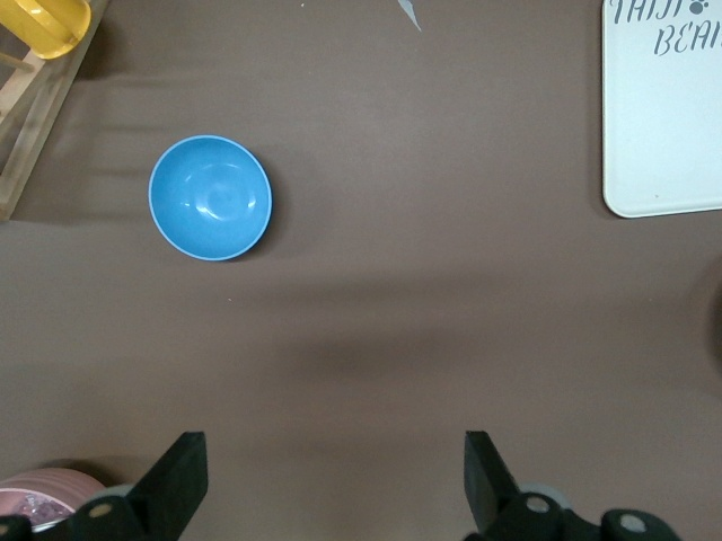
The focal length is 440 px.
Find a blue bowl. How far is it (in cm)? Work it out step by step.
Pixel: (209, 191)
Edges: (210, 135), (210, 259)
Apparent span = 259 - 135 = 124 px
Real span ≈ 13.6 cm
Depth = focal length × real span / apparent span = 440 × 13.6 / 124 = 48.3 cm
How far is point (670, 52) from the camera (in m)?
0.49
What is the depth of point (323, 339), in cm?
55.4
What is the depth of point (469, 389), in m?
0.56
